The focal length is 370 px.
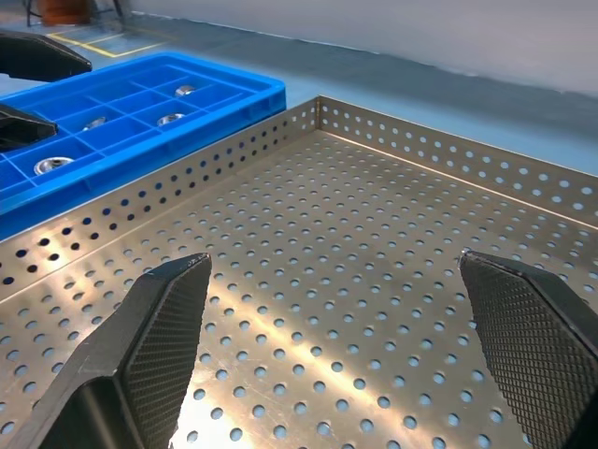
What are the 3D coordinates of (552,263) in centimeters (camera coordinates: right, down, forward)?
(20.1, 2.9, 28.7)

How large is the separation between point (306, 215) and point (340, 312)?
0.378ft

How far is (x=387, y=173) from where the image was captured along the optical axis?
1.307 ft

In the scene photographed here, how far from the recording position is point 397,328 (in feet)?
0.809

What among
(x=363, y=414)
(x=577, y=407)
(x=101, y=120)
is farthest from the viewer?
(x=101, y=120)

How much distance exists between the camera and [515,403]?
3.09 inches

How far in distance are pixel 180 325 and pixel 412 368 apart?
184mm

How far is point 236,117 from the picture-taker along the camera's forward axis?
1.330 feet

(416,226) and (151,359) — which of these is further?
(416,226)

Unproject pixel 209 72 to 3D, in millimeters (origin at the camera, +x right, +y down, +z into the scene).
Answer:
(-134, -242, 580)

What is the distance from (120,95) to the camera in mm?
613

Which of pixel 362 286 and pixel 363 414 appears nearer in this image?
pixel 363 414

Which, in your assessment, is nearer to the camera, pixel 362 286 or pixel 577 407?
pixel 577 407

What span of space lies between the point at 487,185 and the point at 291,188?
0.640 ft

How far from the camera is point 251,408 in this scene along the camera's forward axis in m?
0.208

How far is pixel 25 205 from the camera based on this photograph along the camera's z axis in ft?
0.908

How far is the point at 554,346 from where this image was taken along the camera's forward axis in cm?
6.6

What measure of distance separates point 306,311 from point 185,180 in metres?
0.190

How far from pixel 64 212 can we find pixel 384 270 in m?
0.258

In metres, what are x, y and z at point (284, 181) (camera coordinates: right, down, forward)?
(-0.011, -0.047, 0.396)

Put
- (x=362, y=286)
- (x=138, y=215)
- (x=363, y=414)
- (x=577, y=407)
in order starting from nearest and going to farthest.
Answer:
(x=577, y=407) → (x=363, y=414) → (x=362, y=286) → (x=138, y=215)

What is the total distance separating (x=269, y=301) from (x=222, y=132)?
21.1 cm

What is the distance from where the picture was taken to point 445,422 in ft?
0.651
